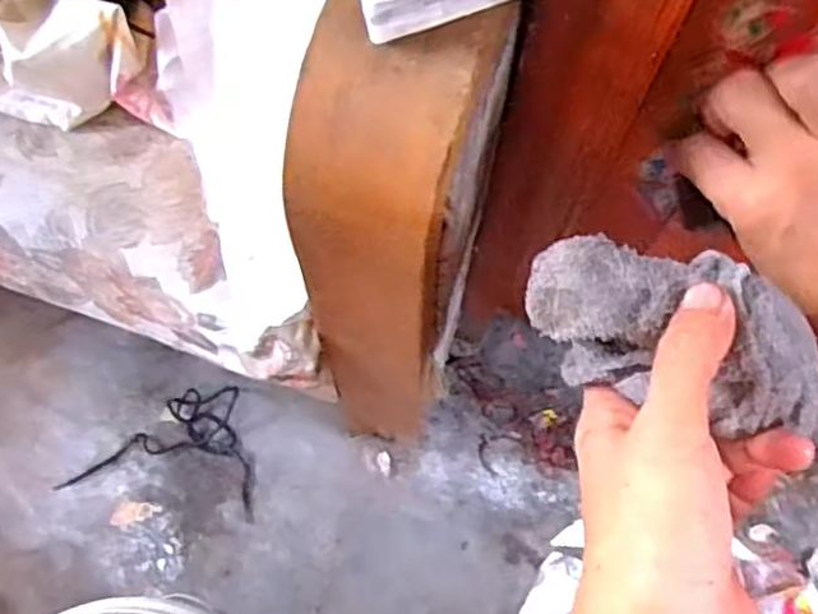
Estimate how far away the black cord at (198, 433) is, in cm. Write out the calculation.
Endpoints: (55, 486), (253, 515)
True span: about 21.6 cm
Span in the image = sqrt((253 - 55)^2 + (515 - 486)^2) = 200 px
Focal length: about 810 px
Distance from the camera = focal length * true span / span in the image = 810 * 21.6 / 200 = 87.5 cm
